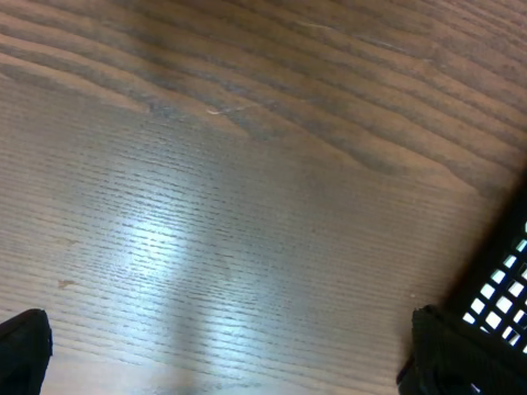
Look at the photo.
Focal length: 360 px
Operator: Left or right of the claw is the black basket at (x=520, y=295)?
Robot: Right
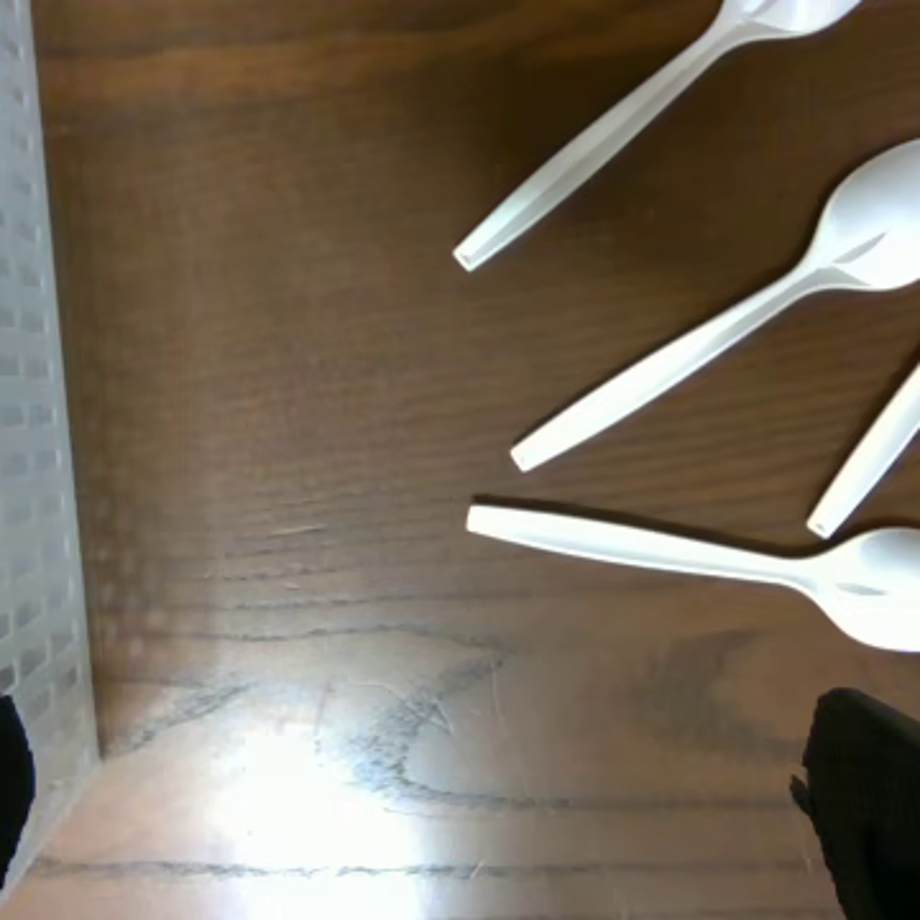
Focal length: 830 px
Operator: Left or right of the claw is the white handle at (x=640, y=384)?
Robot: Right
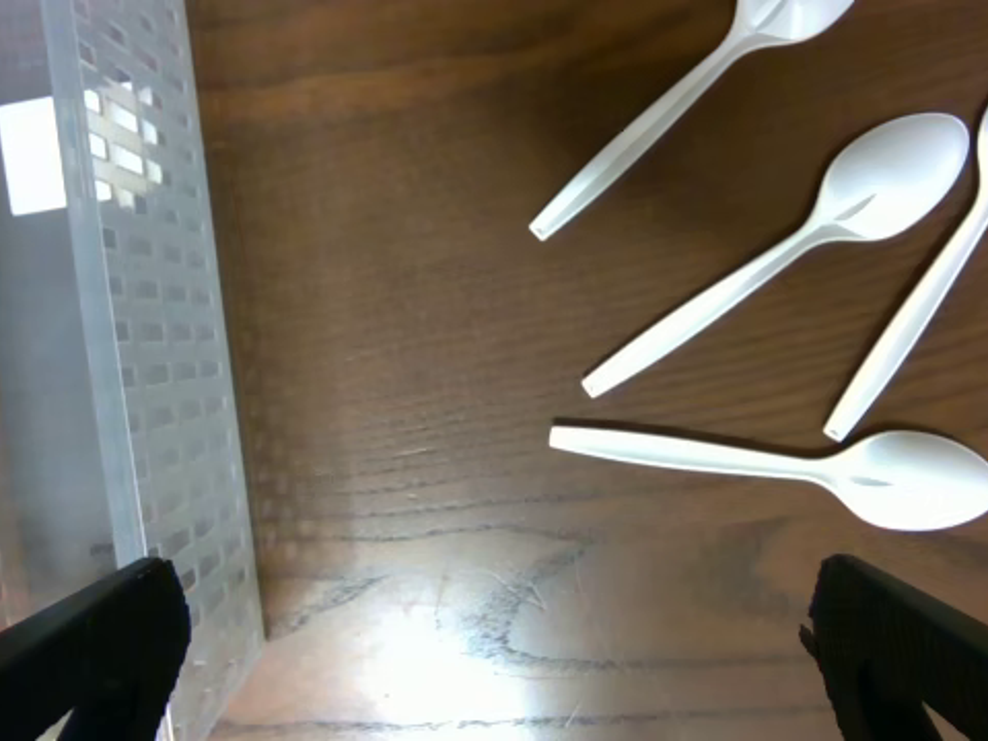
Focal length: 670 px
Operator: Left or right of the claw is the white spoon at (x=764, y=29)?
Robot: Right
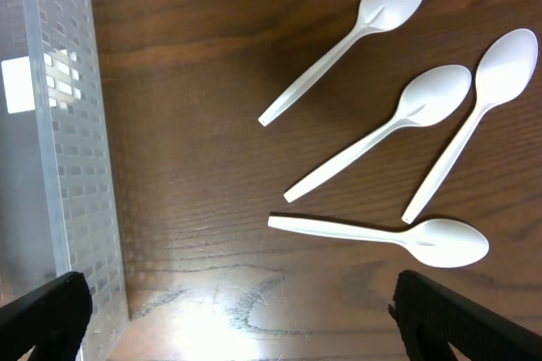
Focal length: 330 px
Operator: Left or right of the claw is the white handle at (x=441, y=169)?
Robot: Right
